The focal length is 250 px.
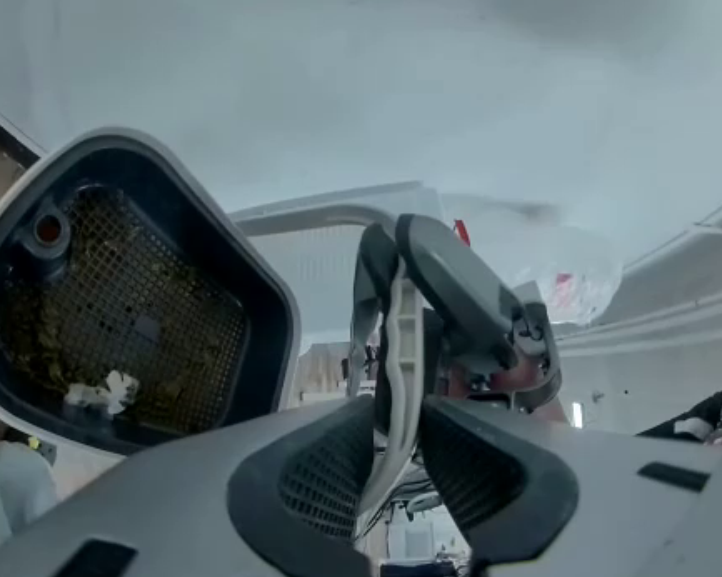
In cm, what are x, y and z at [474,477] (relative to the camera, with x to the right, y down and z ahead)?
(3.9, 6.9, 7.3)

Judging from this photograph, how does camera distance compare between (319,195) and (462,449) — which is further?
(319,195)

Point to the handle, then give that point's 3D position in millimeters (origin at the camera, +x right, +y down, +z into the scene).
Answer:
(396, 354), at (15, 30, 110)

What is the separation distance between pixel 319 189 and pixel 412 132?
226 millimetres

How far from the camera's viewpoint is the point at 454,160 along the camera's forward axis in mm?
427

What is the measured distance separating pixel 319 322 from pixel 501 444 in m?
0.406

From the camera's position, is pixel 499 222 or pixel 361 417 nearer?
pixel 361 417

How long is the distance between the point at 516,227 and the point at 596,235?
0.896 feet

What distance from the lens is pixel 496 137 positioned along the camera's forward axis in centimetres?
36.2

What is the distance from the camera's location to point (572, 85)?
0.765 feet

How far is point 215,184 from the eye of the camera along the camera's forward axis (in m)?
0.466

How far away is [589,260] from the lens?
0.462 m

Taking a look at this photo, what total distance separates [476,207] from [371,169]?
26.3 centimetres

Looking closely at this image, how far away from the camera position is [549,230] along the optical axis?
50.4 centimetres

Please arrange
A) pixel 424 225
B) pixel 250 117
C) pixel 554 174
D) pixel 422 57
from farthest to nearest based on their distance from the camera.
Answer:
pixel 554 174
pixel 250 117
pixel 422 57
pixel 424 225

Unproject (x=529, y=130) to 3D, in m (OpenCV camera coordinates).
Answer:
(0.290, -0.280, 0.336)

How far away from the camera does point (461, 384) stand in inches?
6.12

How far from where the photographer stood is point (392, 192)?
1.608ft
